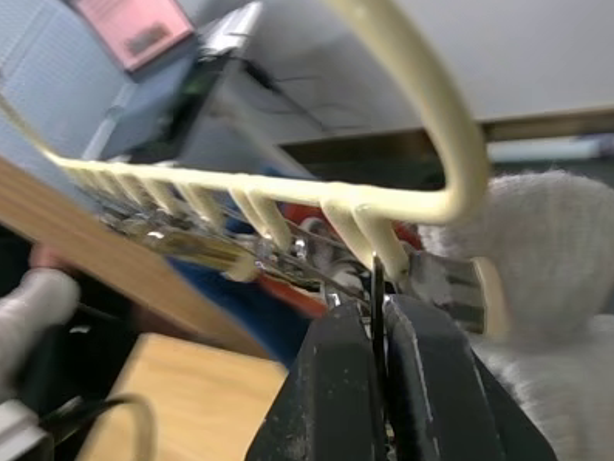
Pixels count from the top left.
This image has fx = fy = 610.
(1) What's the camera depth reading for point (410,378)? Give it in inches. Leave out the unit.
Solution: 2.9
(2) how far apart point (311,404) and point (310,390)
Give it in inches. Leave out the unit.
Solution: 0.1
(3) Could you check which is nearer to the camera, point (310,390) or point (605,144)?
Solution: point (310,390)
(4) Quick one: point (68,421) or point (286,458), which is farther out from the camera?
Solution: point (68,421)
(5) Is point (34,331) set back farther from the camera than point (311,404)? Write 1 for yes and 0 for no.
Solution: 1
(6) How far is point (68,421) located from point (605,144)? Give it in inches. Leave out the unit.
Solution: 46.7
